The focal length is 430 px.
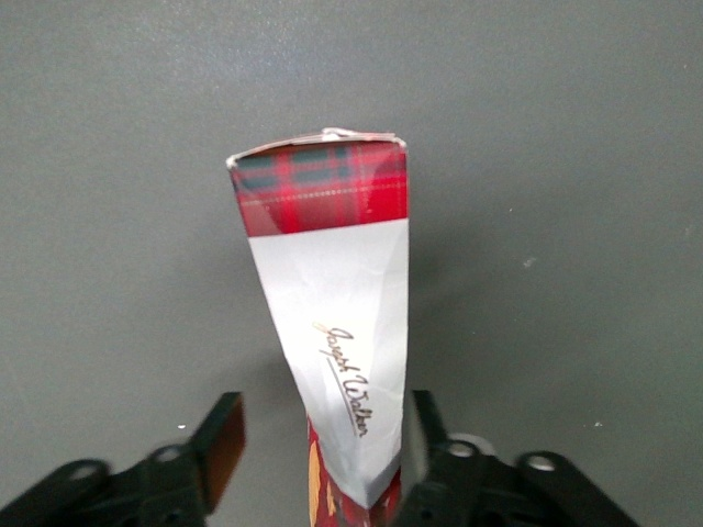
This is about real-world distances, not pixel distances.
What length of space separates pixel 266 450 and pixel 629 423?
218mm

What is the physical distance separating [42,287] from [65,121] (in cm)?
8.2

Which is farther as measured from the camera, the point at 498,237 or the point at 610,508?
the point at 498,237

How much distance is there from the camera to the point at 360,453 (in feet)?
0.415

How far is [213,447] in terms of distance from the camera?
127 millimetres

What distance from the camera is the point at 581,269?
0.223 m

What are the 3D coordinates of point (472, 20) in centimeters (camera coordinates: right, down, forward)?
(5.2, -10.9, 18.4)

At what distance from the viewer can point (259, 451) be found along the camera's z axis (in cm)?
24.7

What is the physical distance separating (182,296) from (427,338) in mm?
130

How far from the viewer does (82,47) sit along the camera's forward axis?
18.0 cm

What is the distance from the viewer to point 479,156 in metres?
0.202

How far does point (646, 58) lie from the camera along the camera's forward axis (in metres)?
0.193

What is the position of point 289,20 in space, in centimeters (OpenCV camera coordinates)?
(-2.8, -10.6, 18.1)

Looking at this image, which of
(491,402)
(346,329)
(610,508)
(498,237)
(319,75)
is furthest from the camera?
(491,402)

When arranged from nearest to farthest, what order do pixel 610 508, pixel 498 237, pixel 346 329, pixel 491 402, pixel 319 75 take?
pixel 610 508
pixel 346 329
pixel 319 75
pixel 498 237
pixel 491 402

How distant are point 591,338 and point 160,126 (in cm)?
24.6

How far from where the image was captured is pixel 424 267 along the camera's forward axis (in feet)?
0.715

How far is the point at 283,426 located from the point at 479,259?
14.3 centimetres

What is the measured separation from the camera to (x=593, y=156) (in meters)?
0.205

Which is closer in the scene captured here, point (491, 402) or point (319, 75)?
point (319, 75)

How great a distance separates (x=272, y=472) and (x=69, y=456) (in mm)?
115

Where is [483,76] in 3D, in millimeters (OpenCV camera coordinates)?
(58, -87, 192)

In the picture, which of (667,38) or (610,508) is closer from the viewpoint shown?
(610,508)
